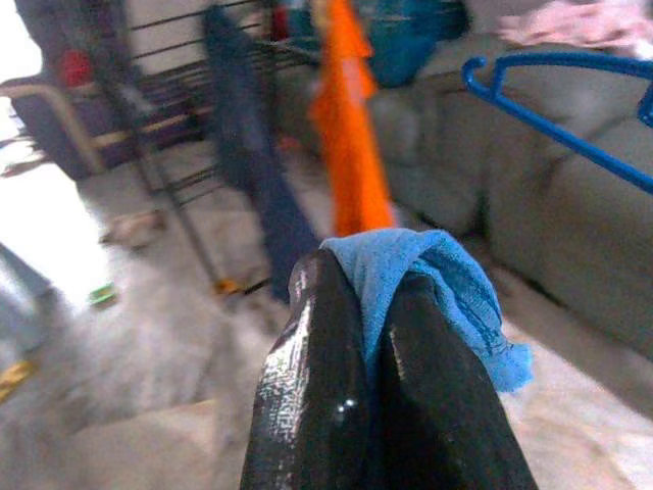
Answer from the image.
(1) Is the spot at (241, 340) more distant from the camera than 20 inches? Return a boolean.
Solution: true
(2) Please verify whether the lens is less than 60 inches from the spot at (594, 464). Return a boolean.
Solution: true
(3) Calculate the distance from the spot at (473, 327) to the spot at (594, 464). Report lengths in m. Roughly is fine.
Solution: 0.87
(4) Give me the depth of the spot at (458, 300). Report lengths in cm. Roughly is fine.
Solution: 10
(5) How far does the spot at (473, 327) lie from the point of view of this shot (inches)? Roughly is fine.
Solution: 4
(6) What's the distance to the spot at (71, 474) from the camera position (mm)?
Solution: 840
